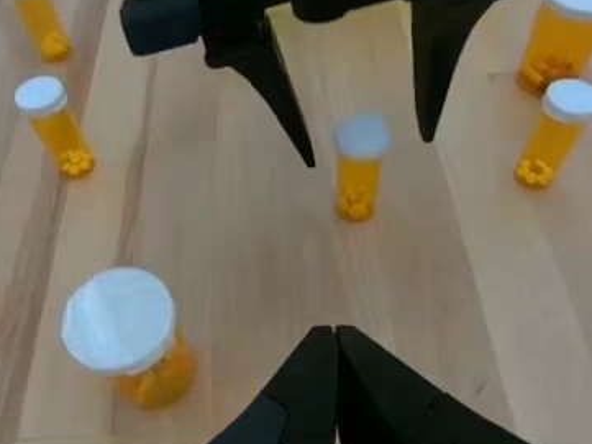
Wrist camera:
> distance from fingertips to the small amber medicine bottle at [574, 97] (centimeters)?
23.1 centimeters.
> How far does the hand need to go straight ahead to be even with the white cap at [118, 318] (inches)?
3.6 inches.
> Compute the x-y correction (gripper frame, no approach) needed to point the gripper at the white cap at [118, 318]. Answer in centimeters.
Left by 7.5 centimeters / down by 4.2 centimeters.
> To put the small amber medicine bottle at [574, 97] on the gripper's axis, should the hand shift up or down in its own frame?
Up.
